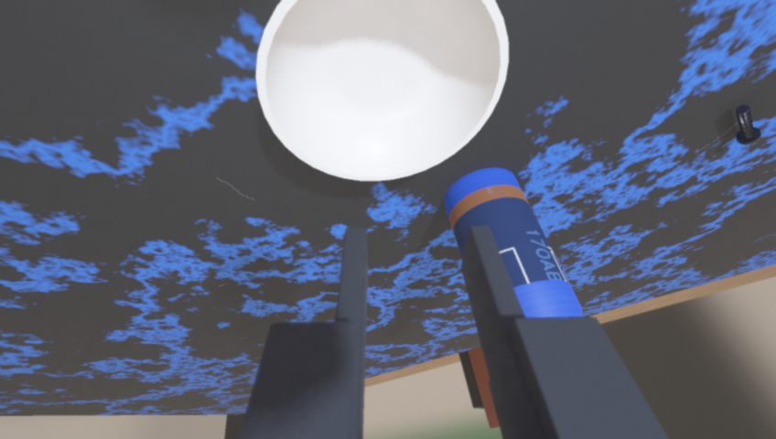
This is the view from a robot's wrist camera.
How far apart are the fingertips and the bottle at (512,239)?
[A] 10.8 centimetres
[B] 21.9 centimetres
A
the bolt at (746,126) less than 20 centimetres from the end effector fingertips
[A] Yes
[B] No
B
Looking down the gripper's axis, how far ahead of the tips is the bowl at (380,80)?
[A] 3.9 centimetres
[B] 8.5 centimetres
B
